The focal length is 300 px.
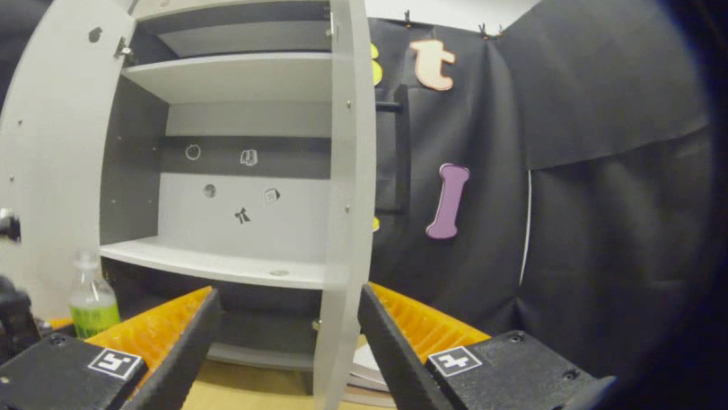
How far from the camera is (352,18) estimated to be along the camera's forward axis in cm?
19.9

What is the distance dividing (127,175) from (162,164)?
172 mm

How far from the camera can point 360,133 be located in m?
0.200

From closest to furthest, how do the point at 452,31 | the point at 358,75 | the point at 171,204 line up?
the point at 358,75, the point at 171,204, the point at 452,31

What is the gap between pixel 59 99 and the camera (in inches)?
8.65

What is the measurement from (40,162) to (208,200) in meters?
0.463

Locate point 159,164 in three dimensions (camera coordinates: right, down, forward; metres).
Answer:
(-0.534, -0.116, 0.611)

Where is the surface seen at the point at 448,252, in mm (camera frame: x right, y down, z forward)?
(313, 194, 1006)

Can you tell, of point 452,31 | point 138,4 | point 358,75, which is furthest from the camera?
point 452,31

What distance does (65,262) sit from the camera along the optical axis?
27.9 centimetres

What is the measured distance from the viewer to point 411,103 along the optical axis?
0.998m

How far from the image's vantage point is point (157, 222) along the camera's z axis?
0.630m

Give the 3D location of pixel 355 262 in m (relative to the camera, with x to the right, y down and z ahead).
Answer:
(-0.005, 0.045, 0.195)

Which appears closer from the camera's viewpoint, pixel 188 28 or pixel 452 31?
pixel 188 28

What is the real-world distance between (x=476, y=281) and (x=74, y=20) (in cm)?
139.7

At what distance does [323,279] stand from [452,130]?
81.6 cm

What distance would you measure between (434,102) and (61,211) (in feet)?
3.808

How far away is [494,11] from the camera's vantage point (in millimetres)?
1156

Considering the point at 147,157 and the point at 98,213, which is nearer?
the point at 98,213

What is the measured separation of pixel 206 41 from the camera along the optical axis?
1.773 ft

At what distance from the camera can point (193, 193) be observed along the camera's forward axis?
656mm

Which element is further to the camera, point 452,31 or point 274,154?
point 452,31

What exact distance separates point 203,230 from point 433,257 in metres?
0.757
